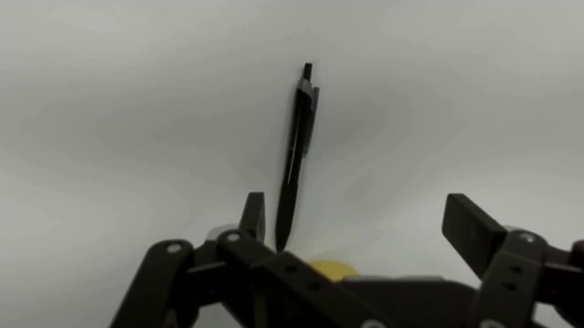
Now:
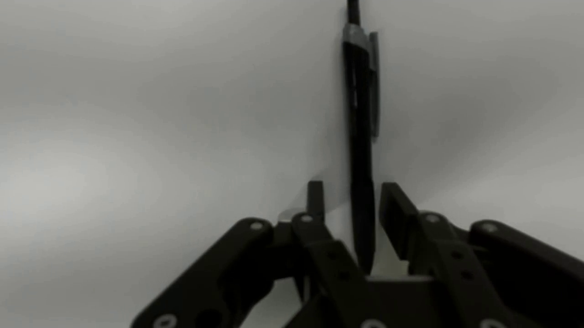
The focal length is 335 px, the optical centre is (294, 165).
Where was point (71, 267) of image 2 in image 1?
[36, 231]
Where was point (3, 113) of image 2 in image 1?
[13, 94]
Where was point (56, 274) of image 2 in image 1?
[19, 236]
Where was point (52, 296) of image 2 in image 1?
[9, 256]
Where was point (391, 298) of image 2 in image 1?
on the gripper
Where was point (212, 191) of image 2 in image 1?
[177, 180]
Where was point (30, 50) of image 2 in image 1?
[53, 52]
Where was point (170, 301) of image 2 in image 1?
on the gripper
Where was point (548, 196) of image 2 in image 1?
[404, 211]
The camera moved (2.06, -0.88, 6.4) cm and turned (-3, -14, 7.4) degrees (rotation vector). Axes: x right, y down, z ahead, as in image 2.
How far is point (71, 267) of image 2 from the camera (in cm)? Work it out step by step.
In image 1: (36, 231)
Lens distortion: small
Without the rotation = (36, 231) rotated by (3, 14, -7.4) degrees = (157, 229)
Disparity in x = 157 - 71 = 86 px
Pixels from centre = 157 - 294 = -137 px
Depth = (focal length * move right - pixels from centre * move ahead) / disparity = (335 * 2.06 - (-137) * 6.4) / 86 = (690.1 - (-876.8)) / 86 = 1566.9 / 86 = 18.2 cm
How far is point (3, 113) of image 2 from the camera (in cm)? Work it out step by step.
In image 1: (13, 94)
Lens distortion: small
Without the rotation = (13, 94) rotated by (3, 14, -7.4) degrees = (122, 115)
Disparity in x = 122 - 3 = 119 px
Pixels from centre = 122 - 294 = -172 px
Depth = (focal length * move right - pixels from centre * move ahead) / disparity = (335 * 2.06 - (-172) * 6.4) / 119 = (690.1 - (-1100.8)) / 119 = 1790.9 / 119 = 15.0 cm
